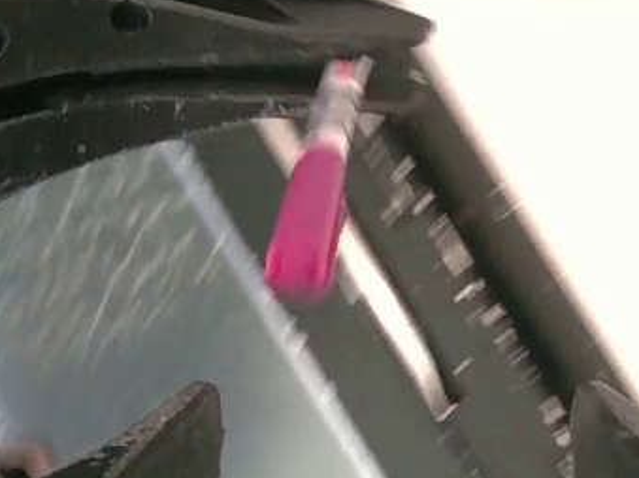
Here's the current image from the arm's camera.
depth at point [36, 266] (metres)	0.60
depth gap point [366, 305] vs point [549, 219] (metres)	0.07
point [23, 320] depth (from camera) (metres)	0.63
point [196, 452] depth value (metres)	0.13
spatial distance point [23, 320] to point [366, 305] (metres)	0.33
